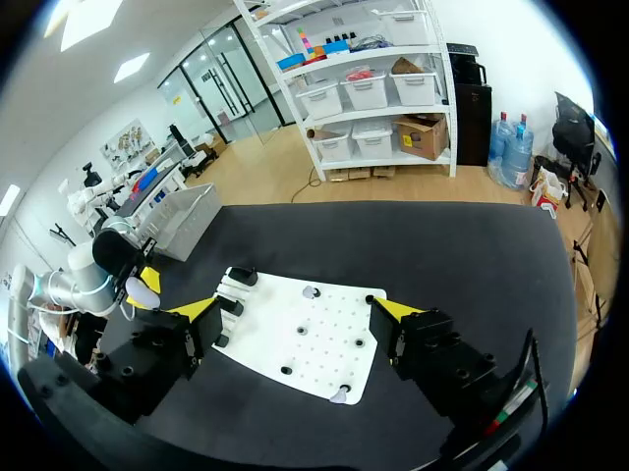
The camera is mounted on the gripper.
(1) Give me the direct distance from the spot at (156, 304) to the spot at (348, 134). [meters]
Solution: 1.609 m
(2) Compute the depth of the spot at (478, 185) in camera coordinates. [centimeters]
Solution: 112.9 cm
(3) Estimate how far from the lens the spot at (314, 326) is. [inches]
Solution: 10.2 in
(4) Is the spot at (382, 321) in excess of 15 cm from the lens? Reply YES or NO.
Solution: NO
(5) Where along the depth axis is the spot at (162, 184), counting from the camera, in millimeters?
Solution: 1462 mm
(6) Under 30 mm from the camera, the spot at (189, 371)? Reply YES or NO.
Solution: NO
